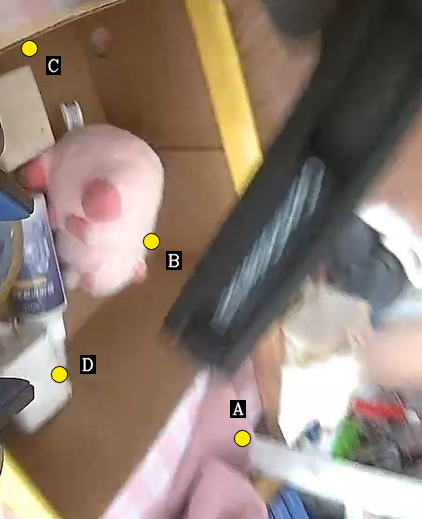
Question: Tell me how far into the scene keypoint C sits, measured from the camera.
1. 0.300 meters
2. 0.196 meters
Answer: 1. 0.300 meters

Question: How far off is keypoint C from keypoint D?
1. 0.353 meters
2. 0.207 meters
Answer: 2. 0.207 meters

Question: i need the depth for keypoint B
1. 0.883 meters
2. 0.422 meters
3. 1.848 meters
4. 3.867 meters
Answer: 2. 0.422 meters

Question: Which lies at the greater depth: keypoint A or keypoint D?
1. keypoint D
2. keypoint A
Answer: 2. keypoint A

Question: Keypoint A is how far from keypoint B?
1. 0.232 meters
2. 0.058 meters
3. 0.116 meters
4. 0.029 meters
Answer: 1. 0.232 meters

